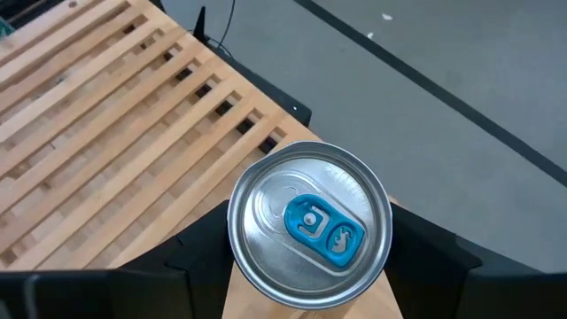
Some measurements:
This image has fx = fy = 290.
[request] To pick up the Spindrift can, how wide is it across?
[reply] about 4.8 centimetres
